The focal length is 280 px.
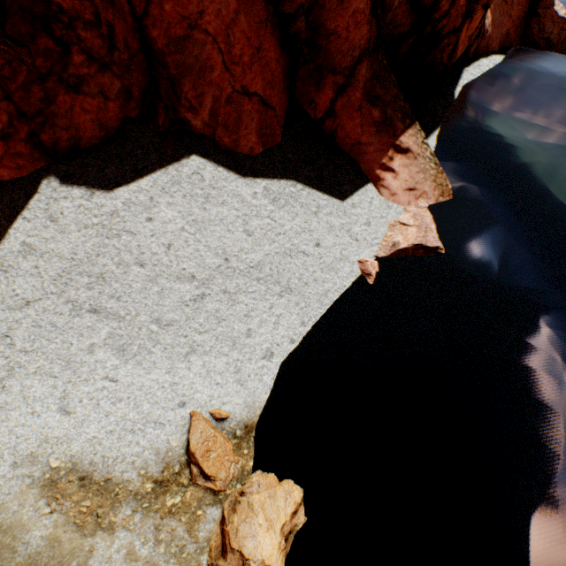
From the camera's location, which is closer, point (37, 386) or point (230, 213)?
point (37, 386)

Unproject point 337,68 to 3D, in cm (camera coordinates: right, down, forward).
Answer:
(196, -774, 1021)

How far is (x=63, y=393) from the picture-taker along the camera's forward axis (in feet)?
19.8

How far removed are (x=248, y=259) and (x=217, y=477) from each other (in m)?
5.37

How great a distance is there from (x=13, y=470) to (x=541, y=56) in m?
34.9

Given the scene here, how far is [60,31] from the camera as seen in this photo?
6551mm

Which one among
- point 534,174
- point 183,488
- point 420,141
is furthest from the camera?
point 534,174

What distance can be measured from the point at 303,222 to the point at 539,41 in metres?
26.7

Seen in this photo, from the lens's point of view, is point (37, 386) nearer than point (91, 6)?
Yes

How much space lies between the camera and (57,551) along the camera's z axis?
5031mm

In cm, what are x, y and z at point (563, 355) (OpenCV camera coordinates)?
(874, 227, 881)

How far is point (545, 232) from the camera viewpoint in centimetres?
1152

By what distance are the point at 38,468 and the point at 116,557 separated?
2216mm

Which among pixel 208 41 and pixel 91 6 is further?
pixel 208 41

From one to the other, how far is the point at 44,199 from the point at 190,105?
15.2 feet

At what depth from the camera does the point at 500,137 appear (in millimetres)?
14602

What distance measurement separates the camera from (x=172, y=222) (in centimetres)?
777

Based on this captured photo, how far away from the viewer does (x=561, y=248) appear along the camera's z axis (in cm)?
1116

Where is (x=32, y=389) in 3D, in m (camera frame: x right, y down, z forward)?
(-5.26, 2.23, 5.93)

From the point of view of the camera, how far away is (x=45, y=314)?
21.3 feet

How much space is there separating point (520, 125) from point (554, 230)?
772 cm

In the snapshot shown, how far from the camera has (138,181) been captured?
25.4ft

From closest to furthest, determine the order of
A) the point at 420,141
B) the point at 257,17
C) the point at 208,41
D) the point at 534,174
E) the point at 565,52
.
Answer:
the point at 208,41
the point at 257,17
the point at 420,141
the point at 534,174
the point at 565,52
